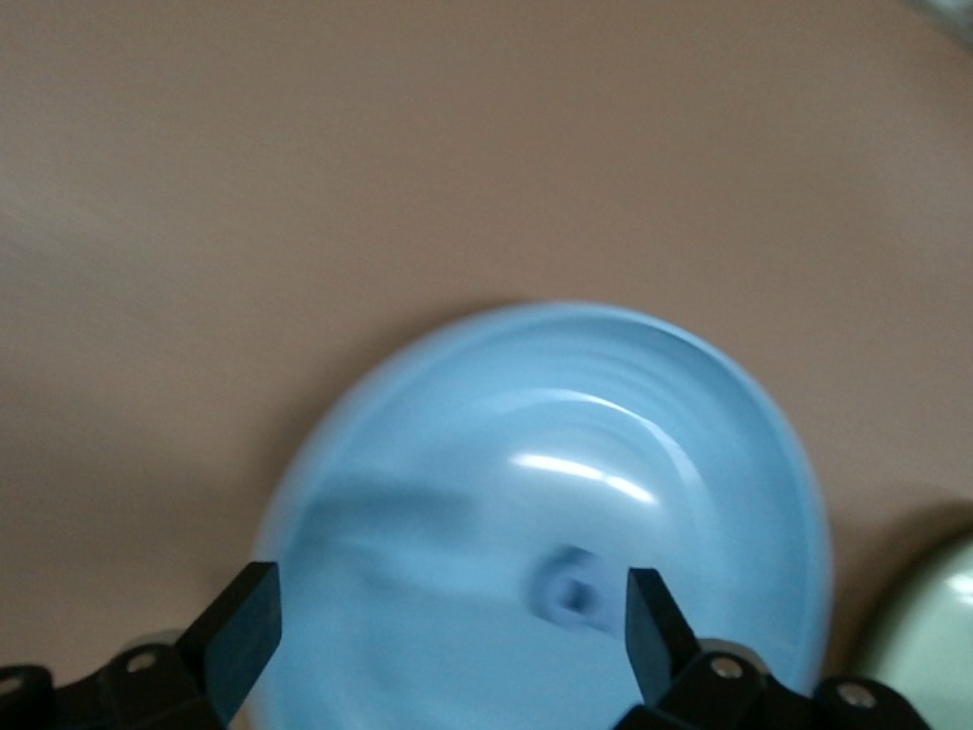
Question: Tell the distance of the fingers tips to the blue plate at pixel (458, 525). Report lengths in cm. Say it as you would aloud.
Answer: Four centimetres.

